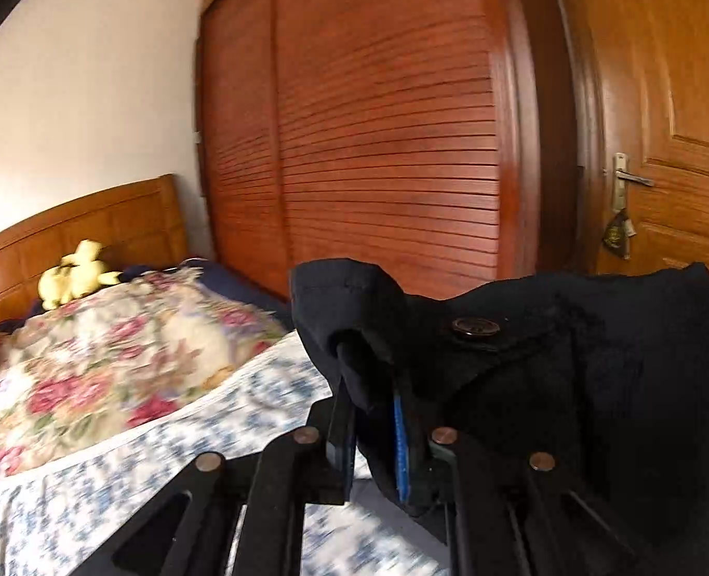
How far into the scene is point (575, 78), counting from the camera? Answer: Looks like 615 millimeters.
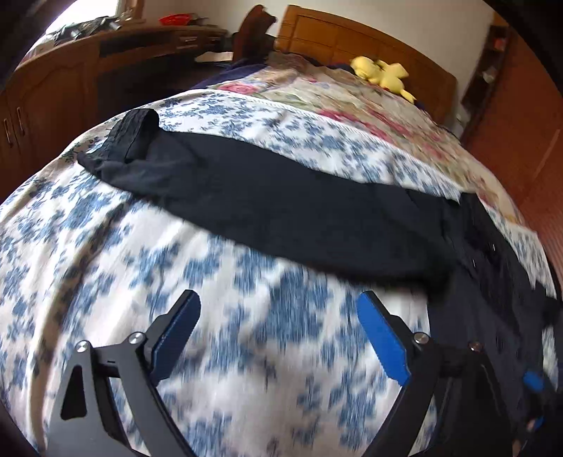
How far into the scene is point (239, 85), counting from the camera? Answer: Looks like 503 millimeters.
